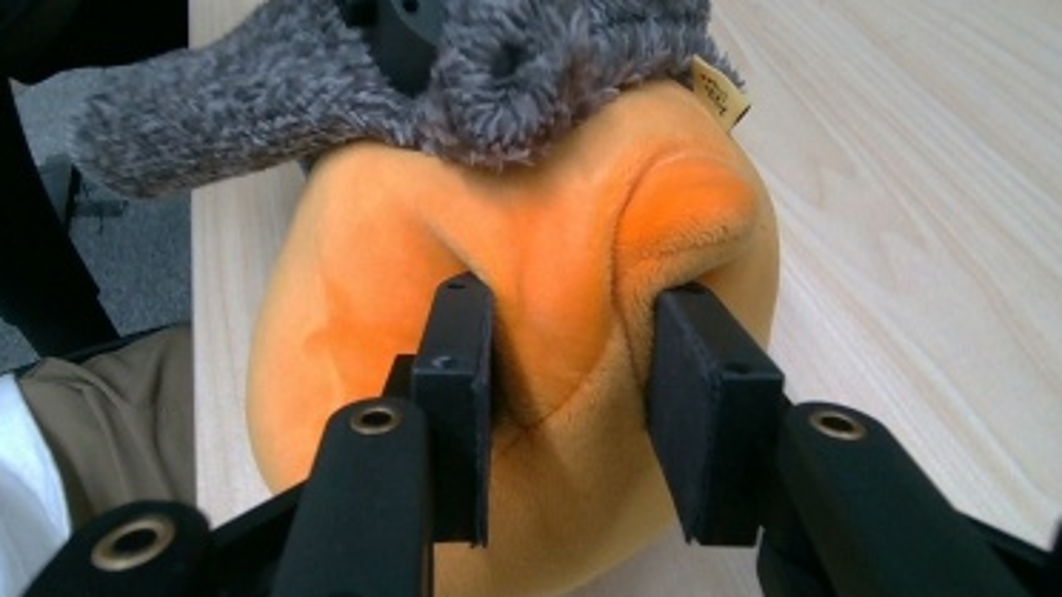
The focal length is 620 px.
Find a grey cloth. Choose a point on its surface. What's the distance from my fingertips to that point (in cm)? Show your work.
Where the fingertips would meet: pixel (557, 310), depth ≈ 11.2 cm
Grey cloth: pixel (238, 107), depth ≈ 12.8 cm
Forward = object depth − fingertip depth = 12.8 − 11.2 = 1.6 cm
Right of the fingertips ≈ -6.5 cm
Down from the fingertips ≈ -4.1 cm
Total distance = √(forward² + right² + down²) = √(1.6² + (-6.5)² + (-4.1)²) = 7.8 cm
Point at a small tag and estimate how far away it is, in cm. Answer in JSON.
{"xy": [715, 89], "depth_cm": 13.3}
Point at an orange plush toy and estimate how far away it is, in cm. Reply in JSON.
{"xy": [632, 218], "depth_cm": 9.0}
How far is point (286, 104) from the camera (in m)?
0.126
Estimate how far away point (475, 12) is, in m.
0.102
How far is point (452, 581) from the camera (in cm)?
9.5
